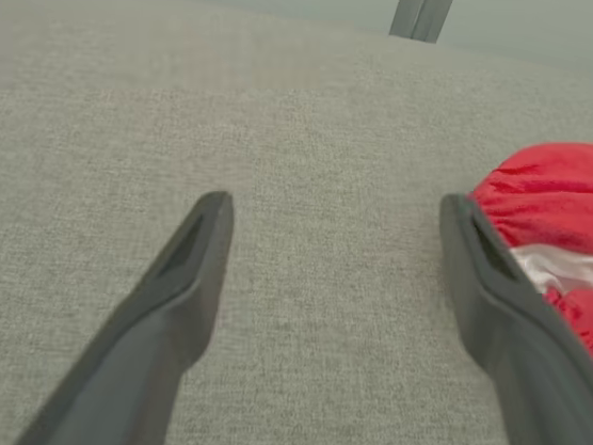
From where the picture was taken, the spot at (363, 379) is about 195 mm away.
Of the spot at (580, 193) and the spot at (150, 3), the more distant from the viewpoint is the spot at (150, 3).
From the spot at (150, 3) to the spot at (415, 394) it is 327 mm.
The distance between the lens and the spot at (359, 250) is 235 mm.
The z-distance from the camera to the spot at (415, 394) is 195 mm.
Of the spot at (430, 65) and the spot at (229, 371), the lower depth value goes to the spot at (229, 371).
